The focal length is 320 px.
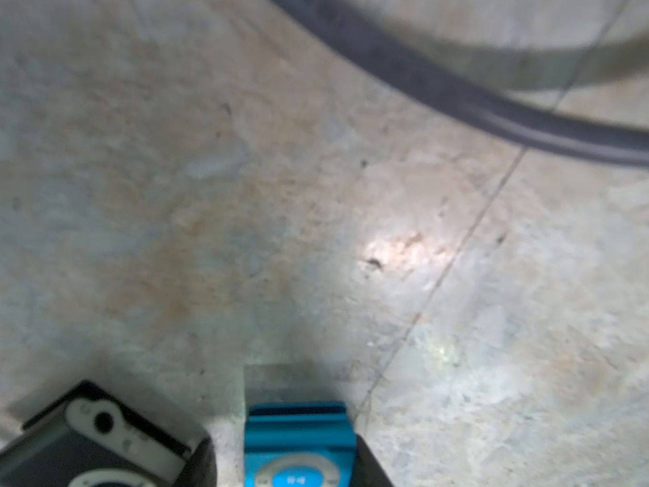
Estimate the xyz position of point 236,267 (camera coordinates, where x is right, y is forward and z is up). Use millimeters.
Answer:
(-19, 65, -5)

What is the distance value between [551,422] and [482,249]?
0.070 meters

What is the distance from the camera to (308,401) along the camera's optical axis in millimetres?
85

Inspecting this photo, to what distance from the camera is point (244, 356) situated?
0.075 m

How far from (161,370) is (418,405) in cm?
7.1

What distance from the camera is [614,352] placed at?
9.6 centimetres

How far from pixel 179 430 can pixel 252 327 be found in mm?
40

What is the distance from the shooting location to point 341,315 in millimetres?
75

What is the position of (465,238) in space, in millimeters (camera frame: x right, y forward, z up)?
(29, 72, 1)

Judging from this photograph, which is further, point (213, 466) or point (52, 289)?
point (213, 466)

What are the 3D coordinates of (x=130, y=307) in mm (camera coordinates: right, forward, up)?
(-43, 65, -13)

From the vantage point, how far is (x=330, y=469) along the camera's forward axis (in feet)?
0.263

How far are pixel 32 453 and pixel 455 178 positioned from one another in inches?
4.28

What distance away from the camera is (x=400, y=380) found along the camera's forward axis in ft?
0.287

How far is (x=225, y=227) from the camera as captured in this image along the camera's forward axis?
0.201 feet

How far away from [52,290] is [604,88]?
0.110 m

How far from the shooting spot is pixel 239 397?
81mm

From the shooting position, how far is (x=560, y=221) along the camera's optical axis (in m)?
0.075

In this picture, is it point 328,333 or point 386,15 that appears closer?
point 386,15

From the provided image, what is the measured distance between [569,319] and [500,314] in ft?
0.062

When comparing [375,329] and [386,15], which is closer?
[386,15]
